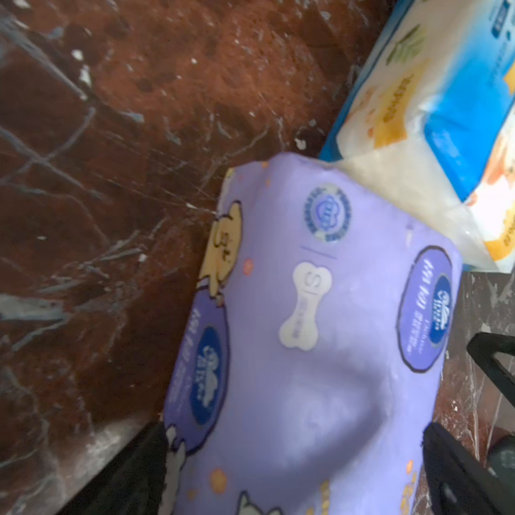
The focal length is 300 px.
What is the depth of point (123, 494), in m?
0.072
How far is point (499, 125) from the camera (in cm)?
11.2
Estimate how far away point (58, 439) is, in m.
0.100
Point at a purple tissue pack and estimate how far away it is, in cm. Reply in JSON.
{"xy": [309, 369], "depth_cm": 8.7}
